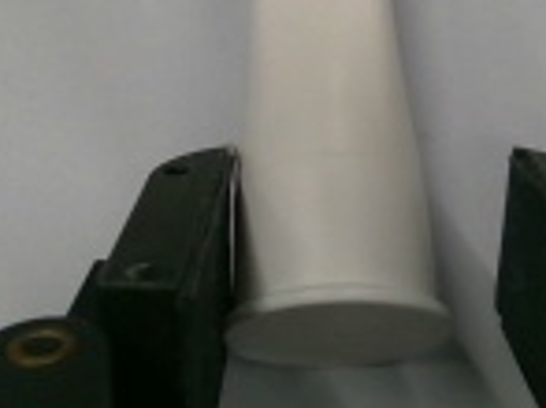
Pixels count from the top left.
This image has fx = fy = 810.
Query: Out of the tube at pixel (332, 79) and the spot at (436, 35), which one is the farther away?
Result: The spot at (436, 35)
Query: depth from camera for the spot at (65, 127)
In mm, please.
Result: ~125 millimetres
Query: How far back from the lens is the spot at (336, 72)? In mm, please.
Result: ~98 millimetres
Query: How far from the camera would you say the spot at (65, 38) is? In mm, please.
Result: ~131 millimetres
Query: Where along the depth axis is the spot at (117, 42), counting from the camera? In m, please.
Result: ~0.131 metres
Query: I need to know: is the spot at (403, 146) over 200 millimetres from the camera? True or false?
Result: False
